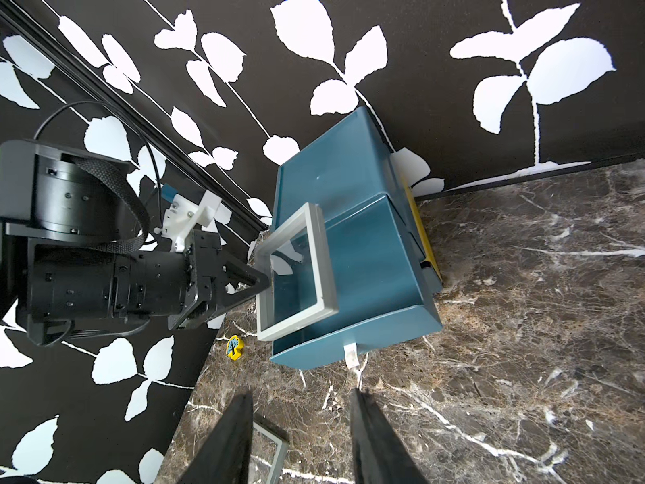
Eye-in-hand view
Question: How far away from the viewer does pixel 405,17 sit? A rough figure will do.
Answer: It's roughly 359mm from the lens.

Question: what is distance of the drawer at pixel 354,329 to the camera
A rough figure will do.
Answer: It's 266mm away.

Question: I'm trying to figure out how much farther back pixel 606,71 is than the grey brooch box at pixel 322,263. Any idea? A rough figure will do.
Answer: Close to 99mm.

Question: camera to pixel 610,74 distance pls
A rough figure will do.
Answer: Close to 350mm.

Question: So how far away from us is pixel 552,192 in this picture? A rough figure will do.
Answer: That's 446mm.

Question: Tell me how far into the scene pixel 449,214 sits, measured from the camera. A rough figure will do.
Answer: Roughly 526mm.

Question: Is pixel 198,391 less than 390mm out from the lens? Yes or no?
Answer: no

